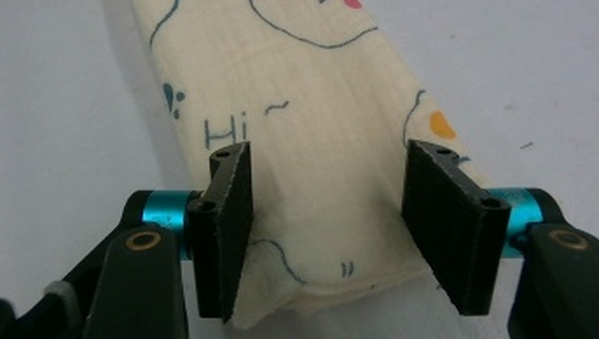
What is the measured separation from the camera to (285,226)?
0.097 meters

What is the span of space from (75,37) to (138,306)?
0.141 meters

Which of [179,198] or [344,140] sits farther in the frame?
[344,140]

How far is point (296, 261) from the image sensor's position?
0.092 m

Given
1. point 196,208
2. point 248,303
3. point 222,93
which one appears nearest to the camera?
point 196,208

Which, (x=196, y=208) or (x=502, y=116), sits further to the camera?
(x=502, y=116)

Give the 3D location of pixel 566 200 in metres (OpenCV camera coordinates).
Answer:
(0.079, 0.009, 0.113)

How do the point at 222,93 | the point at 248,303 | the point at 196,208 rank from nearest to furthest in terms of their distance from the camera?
the point at 196,208 < the point at 248,303 < the point at 222,93

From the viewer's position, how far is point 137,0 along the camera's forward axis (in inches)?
5.74

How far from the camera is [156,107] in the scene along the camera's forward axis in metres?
0.131

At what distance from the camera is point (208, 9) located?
0.454 ft

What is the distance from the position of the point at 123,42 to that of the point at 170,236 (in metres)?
0.113

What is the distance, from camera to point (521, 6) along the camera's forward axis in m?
0.148

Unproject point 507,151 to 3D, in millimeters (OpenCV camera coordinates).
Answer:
(65, -6, 121)

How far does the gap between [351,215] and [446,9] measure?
0.101m

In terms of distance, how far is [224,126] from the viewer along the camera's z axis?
0.376 ft

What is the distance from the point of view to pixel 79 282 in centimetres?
6.2

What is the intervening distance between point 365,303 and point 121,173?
8.5 cm

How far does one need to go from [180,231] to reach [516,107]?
0.377ft

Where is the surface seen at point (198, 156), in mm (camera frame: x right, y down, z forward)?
(-29, -4, 108)

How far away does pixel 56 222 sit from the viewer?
4.56 inches

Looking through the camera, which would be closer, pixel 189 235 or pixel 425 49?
pixel 189 235
